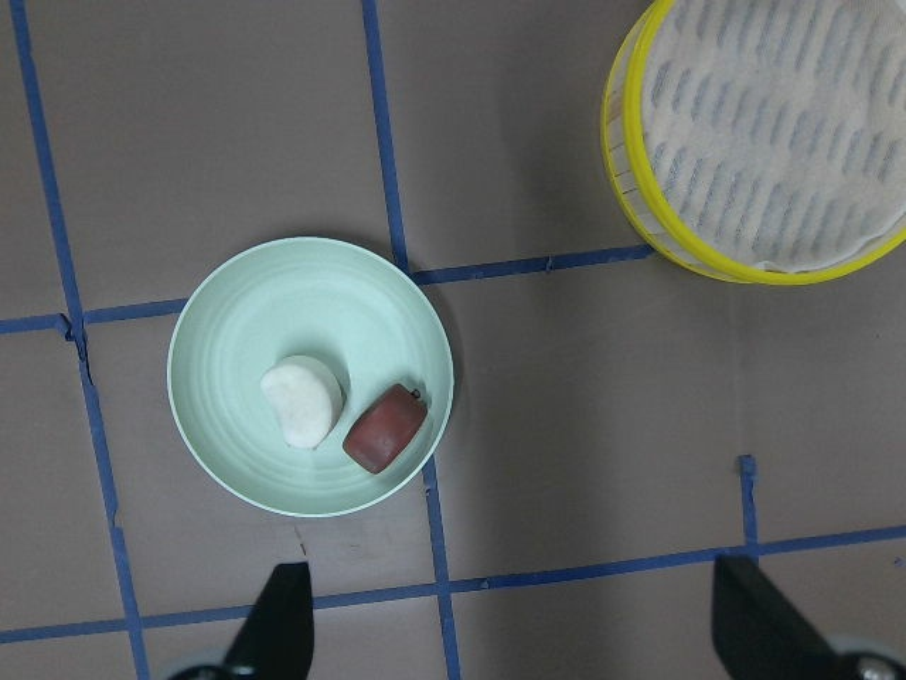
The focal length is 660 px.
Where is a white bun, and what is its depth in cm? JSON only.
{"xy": [303, 400], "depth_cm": 43.7}
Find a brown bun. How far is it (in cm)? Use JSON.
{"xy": [387, 429], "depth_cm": 44.2}
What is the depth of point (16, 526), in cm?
50.2
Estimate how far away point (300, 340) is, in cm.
47.3
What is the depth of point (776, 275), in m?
0.40
